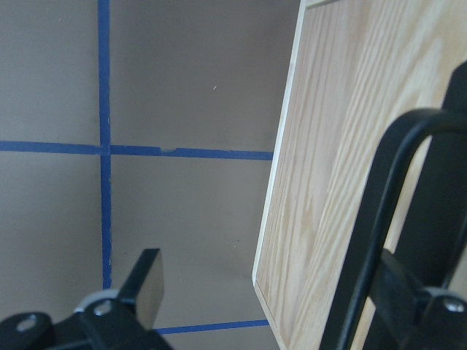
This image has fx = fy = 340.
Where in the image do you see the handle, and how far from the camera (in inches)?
x=376, y=227, 4.9 inches
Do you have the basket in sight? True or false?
False
